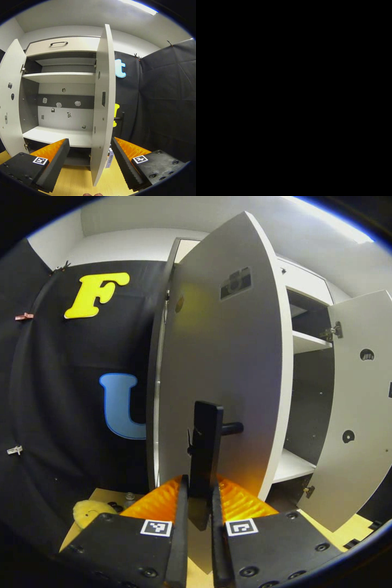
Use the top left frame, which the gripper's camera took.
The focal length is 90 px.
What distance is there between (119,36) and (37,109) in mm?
1718

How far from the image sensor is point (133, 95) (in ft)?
3.492

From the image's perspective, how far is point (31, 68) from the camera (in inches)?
18.31

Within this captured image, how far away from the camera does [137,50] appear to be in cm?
117.4

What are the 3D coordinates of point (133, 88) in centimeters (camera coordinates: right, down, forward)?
(46.2, -13.9, 107.0)

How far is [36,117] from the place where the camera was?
0.606m

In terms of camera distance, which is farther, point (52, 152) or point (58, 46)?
point (58, 46)

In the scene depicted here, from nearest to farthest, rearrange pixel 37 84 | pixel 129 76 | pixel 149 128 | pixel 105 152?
1. pixel 105 152
2. pixel 37 84
3. pixel 149 128
4. pixel 129 76

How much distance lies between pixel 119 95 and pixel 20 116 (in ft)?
3.252

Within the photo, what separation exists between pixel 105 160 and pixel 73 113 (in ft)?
1.906

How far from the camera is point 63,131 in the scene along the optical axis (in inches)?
24.38

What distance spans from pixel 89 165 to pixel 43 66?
3.285 feet

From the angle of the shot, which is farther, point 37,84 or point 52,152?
point 37,84

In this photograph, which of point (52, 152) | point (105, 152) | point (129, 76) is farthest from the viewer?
point (129, 76)

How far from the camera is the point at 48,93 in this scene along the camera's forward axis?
2.193 ft

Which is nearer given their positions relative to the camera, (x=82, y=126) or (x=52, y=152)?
(x=52, y=152)

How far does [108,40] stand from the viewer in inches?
7.52

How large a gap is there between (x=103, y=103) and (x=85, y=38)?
0.504m

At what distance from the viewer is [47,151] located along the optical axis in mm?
83

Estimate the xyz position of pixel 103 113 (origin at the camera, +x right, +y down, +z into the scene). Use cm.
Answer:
(1.4, 4.7, 22.4)

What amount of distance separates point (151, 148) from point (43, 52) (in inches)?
52.93

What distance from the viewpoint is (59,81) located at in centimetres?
60.7

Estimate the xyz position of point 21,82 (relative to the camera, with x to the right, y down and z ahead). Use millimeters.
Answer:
(-471, -113, 379)
